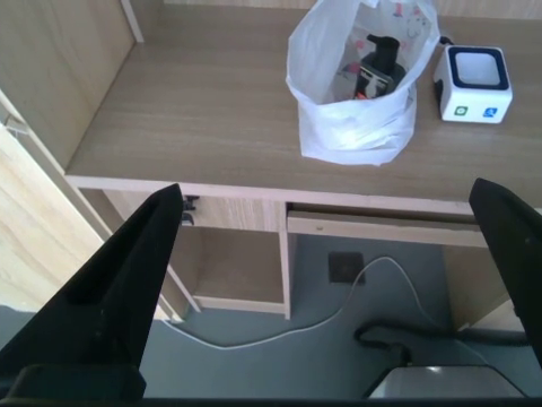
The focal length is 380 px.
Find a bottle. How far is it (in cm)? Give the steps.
Pixel: (382, 74)
Edges: (360, 65), (405, 73)
Size in the image = √((405 − 360)² + (73 − 65)²) = 46 px
Physical size ≈ 6.0 cm
Distance = focal length × physical size ÷ size in the image = 380 × 6.0 ÷ 46 = 49.6 cm
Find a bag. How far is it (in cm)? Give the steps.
Pixel: (356, 131)
Edges: (287, 82), (413, 82)
Size in the image = 413 − 287 = 126 px
Physical size ≈ 16.3 cm
Distance = focal length × physical size ÷ size in the image = 380 × 16.3 ÷ 126 = 49.2 cm
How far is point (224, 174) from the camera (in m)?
0.521
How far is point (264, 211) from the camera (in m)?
0.581
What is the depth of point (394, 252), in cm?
121.2
